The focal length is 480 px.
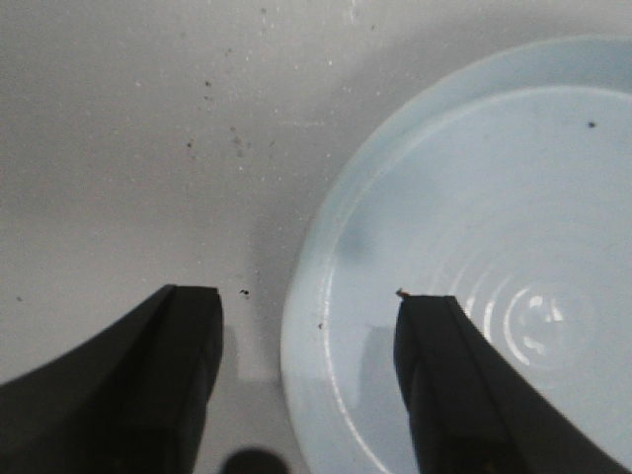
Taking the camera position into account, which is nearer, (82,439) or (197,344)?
(82,439)

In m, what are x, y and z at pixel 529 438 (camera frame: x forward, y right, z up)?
(0.070, 0.030, -0.032)

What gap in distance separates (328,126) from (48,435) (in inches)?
4.80

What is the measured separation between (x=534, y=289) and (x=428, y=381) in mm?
103

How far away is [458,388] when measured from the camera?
0.082 meters

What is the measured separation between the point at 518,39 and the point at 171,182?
0.125 m

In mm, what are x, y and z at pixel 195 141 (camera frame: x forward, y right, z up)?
(161, -40, 24)

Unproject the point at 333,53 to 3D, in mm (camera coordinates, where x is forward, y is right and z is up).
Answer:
(160, 5, 53)

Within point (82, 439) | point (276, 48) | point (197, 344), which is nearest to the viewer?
point (82, 439)

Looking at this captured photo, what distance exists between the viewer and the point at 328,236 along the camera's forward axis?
16.6 cm

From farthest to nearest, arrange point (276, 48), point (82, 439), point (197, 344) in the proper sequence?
point (276, 48), point (197, 344), point (82, 439)

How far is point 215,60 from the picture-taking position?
15.9cm

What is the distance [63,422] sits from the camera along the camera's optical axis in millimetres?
64

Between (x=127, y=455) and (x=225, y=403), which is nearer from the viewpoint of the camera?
(x=127, y=455)

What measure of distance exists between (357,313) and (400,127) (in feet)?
0.215

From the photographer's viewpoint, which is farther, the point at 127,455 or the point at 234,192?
the point at 234,192

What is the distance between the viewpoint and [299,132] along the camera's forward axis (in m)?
0.162

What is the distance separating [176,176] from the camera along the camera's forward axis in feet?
0.530

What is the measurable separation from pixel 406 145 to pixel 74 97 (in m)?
0.110

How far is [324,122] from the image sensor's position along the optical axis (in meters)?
0.162

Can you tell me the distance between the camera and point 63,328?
16.5cm

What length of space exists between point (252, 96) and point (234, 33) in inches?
0.81

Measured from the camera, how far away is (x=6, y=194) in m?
0.160
